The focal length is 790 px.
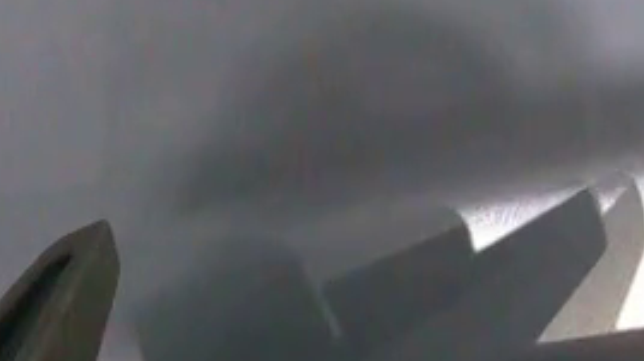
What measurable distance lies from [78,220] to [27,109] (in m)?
0.021

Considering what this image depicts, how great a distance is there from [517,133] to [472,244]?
0.023 metres

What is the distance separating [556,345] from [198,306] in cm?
6.9

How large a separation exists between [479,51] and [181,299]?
0.236ft

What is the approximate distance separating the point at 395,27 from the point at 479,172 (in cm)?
3.1

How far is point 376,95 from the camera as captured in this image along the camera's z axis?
0.150 m

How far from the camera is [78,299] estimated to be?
0.360 feet

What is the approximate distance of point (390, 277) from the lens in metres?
0.149

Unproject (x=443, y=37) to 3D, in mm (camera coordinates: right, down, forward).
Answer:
(23, -26, 151)

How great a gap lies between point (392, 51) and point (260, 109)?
27 mm

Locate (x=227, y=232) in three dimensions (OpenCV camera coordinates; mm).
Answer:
(-17, 10, 148)

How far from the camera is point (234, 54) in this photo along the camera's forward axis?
14.8 cm

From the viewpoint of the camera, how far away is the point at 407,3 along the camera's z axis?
0.151 metres

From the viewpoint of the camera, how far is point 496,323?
150 millimetres

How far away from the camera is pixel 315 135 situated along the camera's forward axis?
0.149m

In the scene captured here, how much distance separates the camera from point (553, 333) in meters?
0.150

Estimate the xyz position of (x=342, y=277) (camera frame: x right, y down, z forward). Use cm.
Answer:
(0.4, 1.8, 14.8)

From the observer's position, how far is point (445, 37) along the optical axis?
0.151 meters
